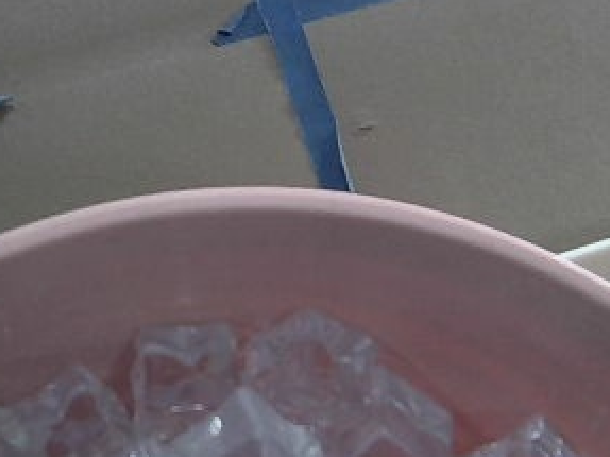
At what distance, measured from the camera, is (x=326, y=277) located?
0.591 ft

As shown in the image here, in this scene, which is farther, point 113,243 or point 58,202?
point 58,202

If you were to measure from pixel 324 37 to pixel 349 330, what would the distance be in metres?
0.108

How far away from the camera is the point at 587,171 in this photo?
0.895ft

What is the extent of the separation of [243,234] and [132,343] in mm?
34

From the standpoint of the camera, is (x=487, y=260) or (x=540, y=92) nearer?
(x=487, y=260)

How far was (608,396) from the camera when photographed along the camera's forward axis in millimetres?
181

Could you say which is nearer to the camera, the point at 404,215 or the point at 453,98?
the point at 404,215

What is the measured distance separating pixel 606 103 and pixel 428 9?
0.056 meters

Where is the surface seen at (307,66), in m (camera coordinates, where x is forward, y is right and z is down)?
(0.266, 0.000, -0.044)

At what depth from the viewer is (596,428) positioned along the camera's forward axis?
0.609 ft

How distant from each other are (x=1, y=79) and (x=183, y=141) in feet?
0.164

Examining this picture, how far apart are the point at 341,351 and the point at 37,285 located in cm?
6.0

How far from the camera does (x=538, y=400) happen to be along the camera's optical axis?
0.188 meters

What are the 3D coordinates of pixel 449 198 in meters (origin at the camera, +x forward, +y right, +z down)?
(0.264, 0.038, -0.008)

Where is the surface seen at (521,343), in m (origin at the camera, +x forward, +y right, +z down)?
(0.183, 0.040, 0.021)

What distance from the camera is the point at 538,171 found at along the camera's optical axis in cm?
27.0

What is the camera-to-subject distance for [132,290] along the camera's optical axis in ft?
0.575

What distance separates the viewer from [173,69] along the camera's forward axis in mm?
259

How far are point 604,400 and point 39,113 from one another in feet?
0.503

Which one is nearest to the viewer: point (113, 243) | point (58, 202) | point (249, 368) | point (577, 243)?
point (113, 243)

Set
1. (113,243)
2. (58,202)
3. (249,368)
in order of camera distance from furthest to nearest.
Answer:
(58,202)
(249,368)
(113,243)

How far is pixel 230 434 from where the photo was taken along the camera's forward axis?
177mm
